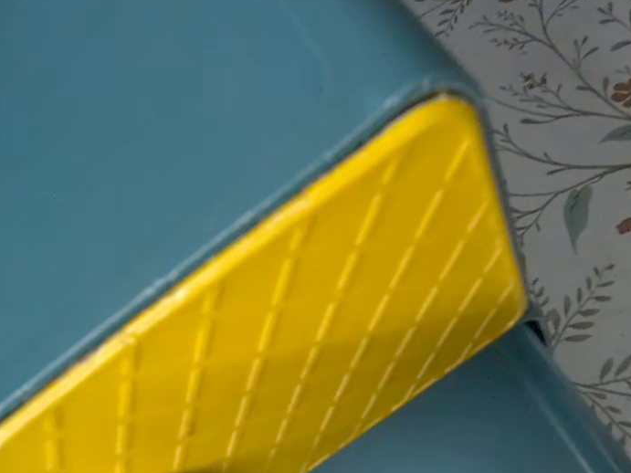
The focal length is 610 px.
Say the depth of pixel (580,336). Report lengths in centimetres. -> The camera is 26.7 cm from pixel (580,336).
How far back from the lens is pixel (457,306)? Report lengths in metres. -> 0.110 m.
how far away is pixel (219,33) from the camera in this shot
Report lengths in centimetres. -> 9.4 cm from the camera.
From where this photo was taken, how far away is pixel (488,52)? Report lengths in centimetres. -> I'd say 35.9 cm.
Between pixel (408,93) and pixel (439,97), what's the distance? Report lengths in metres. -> I'd say 0.004 m.
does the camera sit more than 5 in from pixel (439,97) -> no
